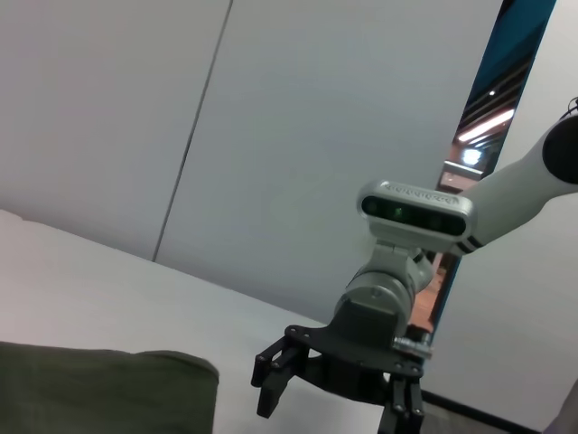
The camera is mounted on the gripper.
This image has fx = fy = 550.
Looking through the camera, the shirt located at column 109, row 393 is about 340 millimetres away.
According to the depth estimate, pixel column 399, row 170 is 826 millimetres from the camera.
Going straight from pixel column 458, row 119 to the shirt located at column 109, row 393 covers 646 millimetres.
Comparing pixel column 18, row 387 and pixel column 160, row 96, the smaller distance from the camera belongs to pixel column 18, row 387.
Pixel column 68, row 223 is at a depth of 888 millimetres.
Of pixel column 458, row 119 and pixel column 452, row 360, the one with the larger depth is pixel column 452, row 360.
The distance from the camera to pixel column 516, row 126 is 2437 millimetres.
